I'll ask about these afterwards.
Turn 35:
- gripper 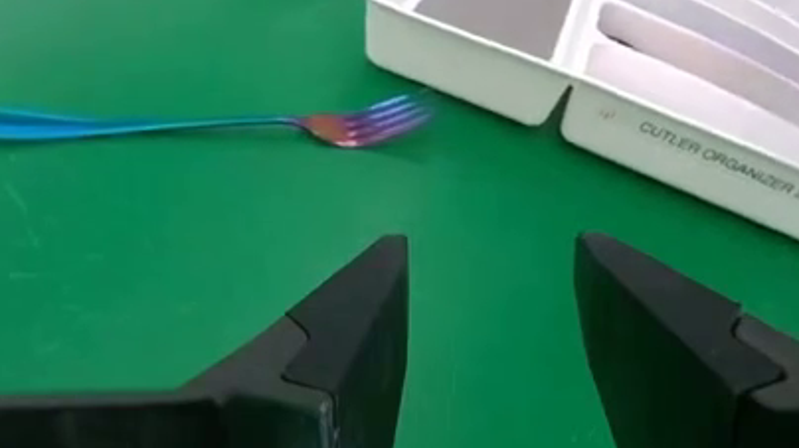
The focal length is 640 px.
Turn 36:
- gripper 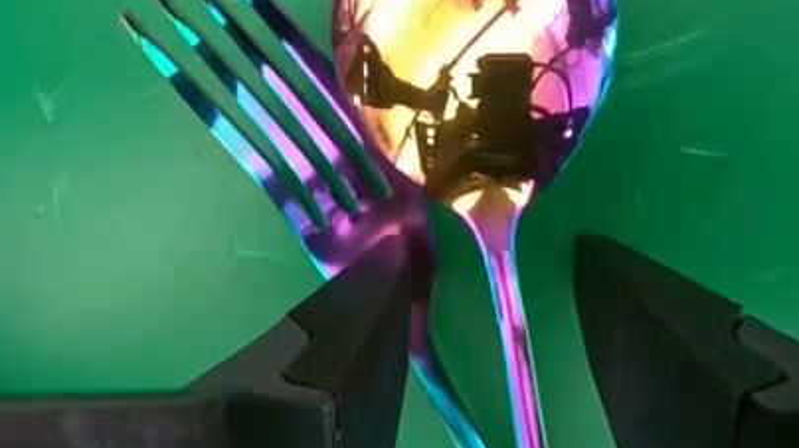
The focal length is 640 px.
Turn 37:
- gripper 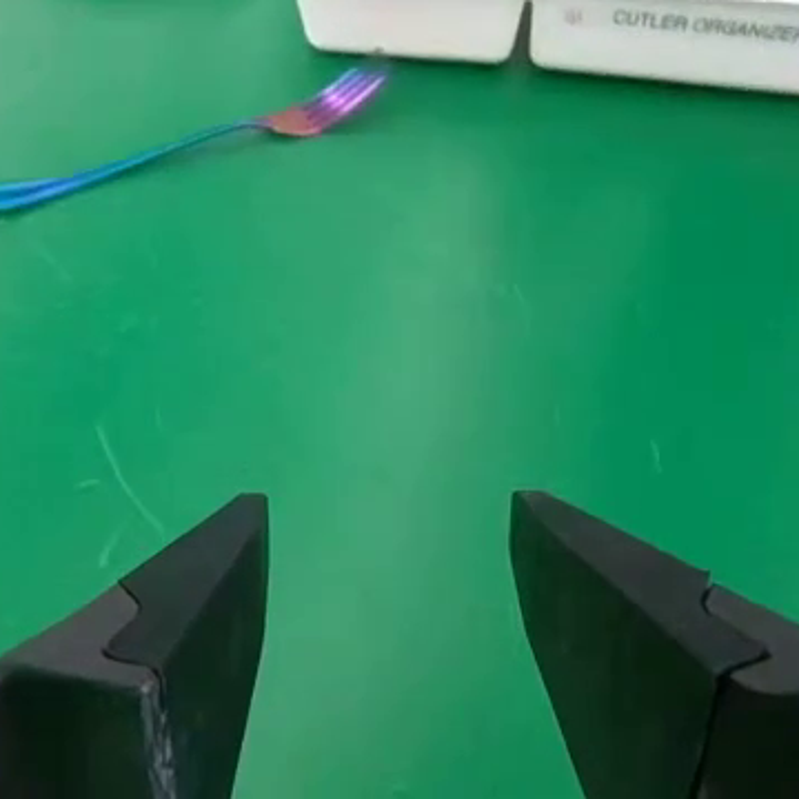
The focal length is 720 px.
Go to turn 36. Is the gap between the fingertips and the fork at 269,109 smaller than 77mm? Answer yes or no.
yes
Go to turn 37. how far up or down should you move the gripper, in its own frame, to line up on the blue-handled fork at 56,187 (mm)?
38mm up in the wrist view.
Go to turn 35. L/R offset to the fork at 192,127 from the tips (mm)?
About 122mm to the left.
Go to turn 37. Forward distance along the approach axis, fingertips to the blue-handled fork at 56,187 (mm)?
That'd be 259mm.
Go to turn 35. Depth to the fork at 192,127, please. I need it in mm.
I'd say 296mm.
